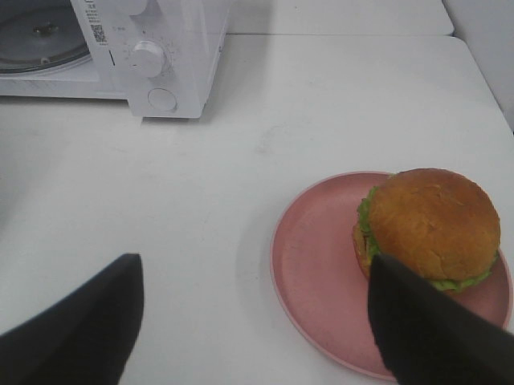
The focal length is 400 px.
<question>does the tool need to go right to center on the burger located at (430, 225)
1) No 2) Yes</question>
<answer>2)</answer>
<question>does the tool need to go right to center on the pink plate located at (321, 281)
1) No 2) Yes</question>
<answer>2)</answer>
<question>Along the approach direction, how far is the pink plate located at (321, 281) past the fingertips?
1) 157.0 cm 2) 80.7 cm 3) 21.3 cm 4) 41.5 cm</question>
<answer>3)</answer>
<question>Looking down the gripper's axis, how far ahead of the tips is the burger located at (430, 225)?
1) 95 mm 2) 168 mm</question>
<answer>2)</answer>
